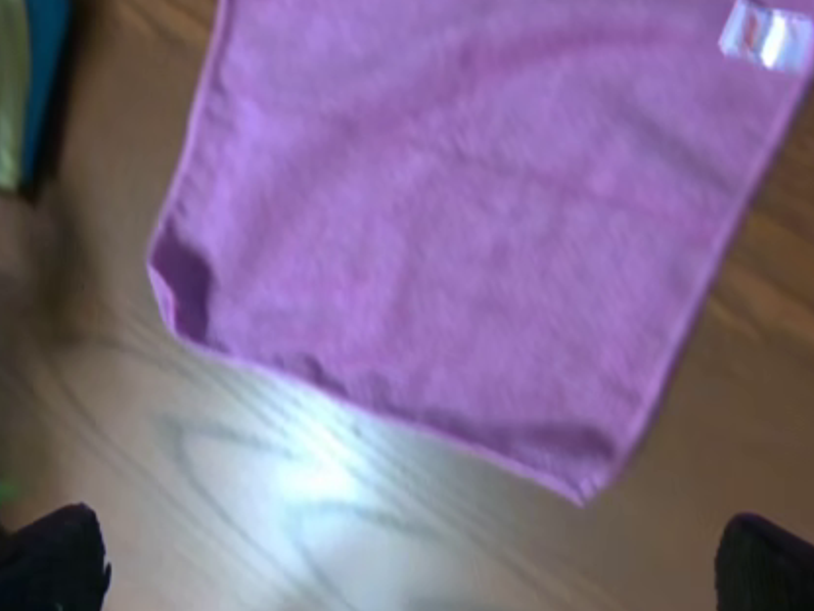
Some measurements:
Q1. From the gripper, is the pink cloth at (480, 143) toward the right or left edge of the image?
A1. right

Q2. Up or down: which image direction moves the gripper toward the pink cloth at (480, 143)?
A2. up

